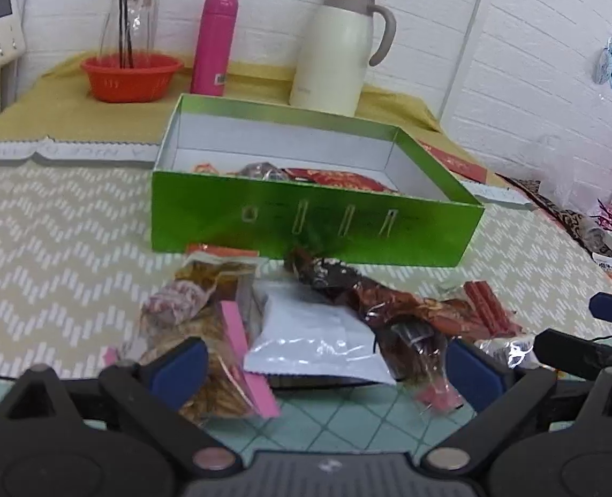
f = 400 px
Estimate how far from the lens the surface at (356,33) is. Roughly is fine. 24 inches
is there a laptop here no
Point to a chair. chair not found
